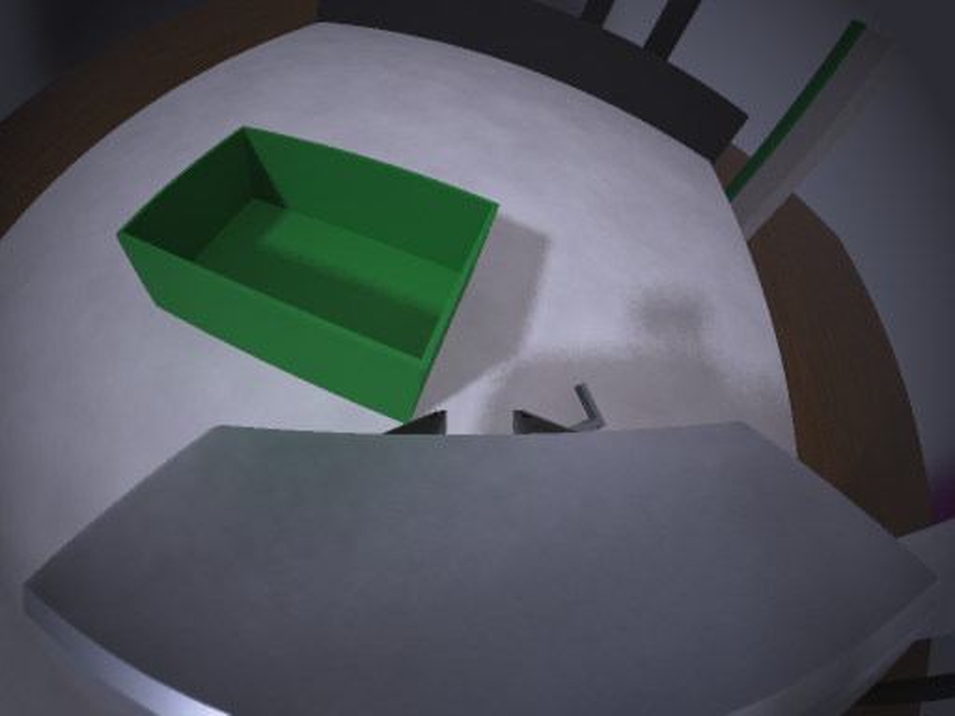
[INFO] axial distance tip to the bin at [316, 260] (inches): 5
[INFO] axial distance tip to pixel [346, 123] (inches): 10
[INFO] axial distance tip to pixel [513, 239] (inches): 7
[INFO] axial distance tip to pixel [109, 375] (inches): 1
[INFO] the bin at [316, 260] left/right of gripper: left
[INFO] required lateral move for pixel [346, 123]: left
